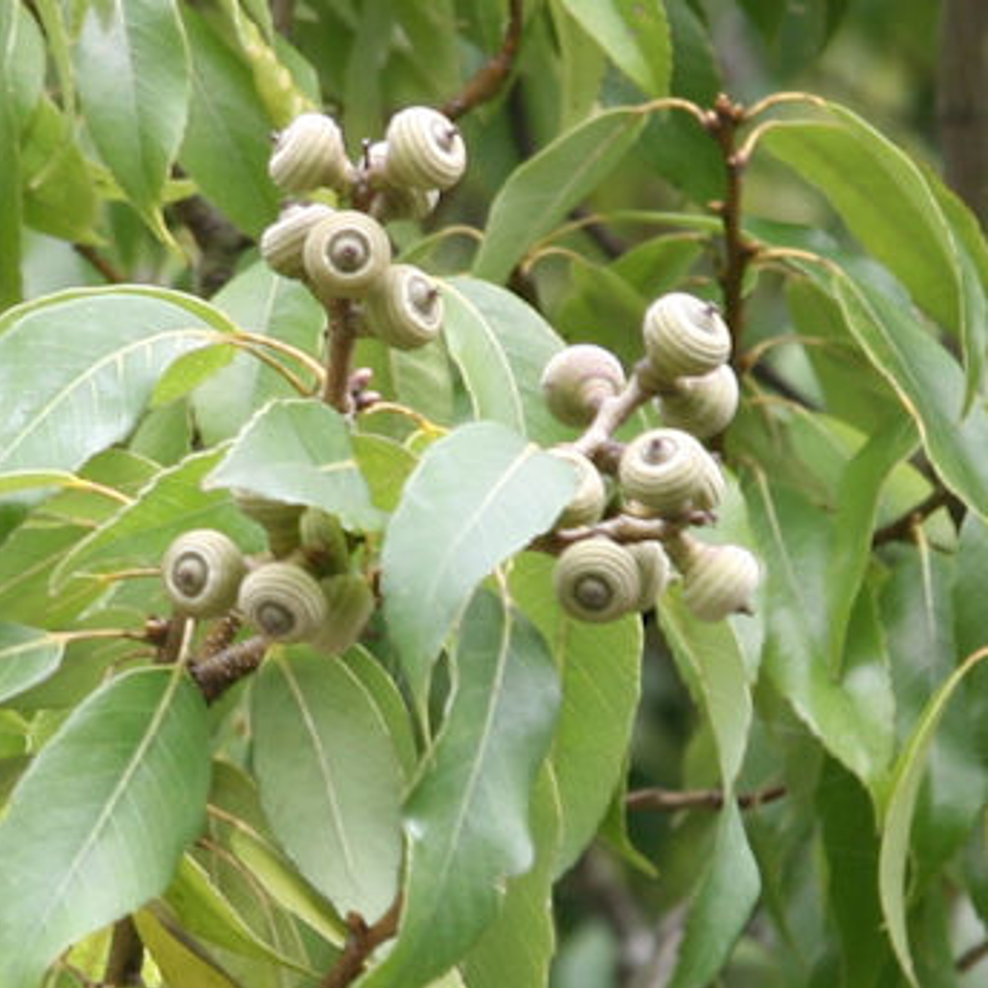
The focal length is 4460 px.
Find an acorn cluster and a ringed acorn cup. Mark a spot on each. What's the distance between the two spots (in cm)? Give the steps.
Acorn cluster: at (650, 469), depth ≈ 65.2 cm
Ringed acorn cup: at (282, 601), depth ≈ 66.4 cm
Difference across the image ≈ 5.7 cm
Depth difference = 66.4 − 65.2 = 1.2 cm
Total distance = √(difference across the image² + depth difference²) = √(5.7² + 1.2²) = 5.8 cm
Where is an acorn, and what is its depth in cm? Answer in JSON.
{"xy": [670, 472], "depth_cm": 65.1}
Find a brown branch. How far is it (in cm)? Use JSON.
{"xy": [730, 211], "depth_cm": 90.0}
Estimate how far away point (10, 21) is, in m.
0.851
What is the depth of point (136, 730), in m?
0.687
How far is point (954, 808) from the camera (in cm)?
88.0
